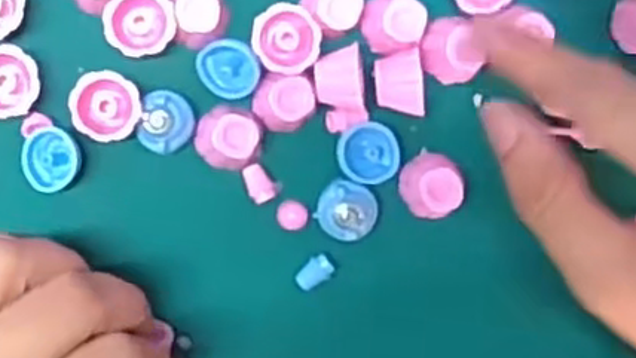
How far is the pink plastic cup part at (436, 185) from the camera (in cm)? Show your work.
Edges: (431, 152), (431, 221)
Physical size ~ 2.1 cm
Size in pixels = 221 - 152 = 69 px
Focal length ~ 970 px
Depth = focal length * physical size / size in pixels = 970 * 2.1 / 69 = 29.5 cm
